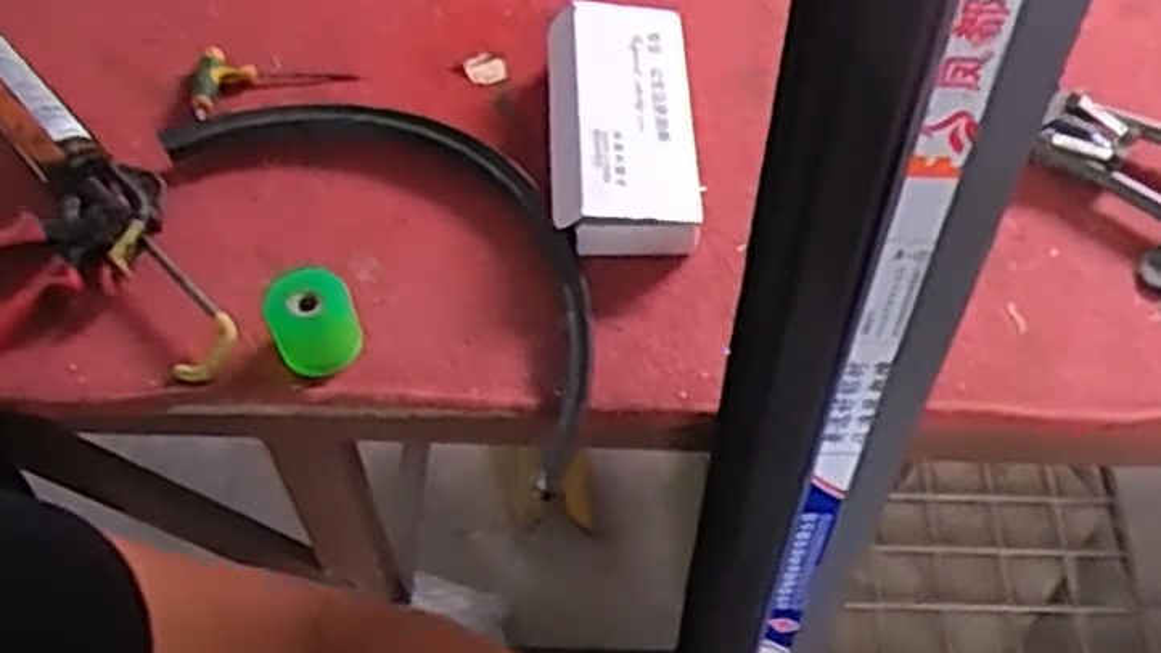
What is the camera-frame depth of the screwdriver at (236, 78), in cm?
101.7
